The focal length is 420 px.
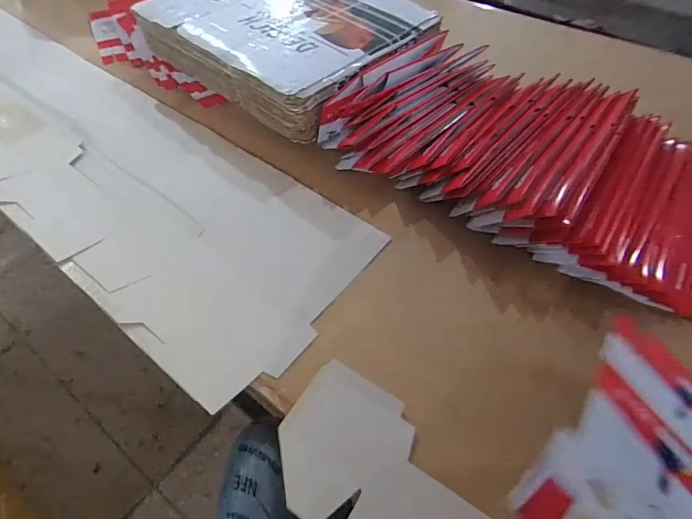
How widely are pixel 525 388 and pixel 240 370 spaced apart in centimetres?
36.4

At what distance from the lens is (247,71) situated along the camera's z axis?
2.404 feet

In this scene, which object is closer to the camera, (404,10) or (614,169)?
(614,169)

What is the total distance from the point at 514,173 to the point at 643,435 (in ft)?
1.213

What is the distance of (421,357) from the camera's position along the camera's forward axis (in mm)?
648

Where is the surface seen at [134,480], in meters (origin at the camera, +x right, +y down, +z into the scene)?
(-0.551, 0.574, 1.067)

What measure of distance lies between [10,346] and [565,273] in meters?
1.506

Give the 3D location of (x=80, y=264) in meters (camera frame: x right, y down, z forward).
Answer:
(-0.402, 0.007, 0.615)

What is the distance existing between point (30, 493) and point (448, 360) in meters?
1.127

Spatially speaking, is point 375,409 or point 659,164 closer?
point 375,409

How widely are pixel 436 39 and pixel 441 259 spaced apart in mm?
479

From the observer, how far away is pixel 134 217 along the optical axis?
2.248ft

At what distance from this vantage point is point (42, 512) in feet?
3.314

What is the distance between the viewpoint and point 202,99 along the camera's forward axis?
2.995 feet

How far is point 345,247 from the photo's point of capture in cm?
64.4

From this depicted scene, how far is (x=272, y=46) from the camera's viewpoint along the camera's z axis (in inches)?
30.34

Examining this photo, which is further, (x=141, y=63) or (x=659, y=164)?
(x=141, y=63)

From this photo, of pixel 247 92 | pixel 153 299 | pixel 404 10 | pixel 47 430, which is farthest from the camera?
pixel 47 430

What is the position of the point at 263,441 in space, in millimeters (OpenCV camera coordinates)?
(-105, 231, 531)

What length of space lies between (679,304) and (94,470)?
4.374 feet

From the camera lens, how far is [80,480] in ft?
3.462

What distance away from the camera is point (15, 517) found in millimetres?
993

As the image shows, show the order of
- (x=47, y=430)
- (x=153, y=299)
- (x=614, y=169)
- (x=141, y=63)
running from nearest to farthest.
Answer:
(x=153, y=299) < (x=614, y=169) < (x=141, y=63) < (x=47, y=430)
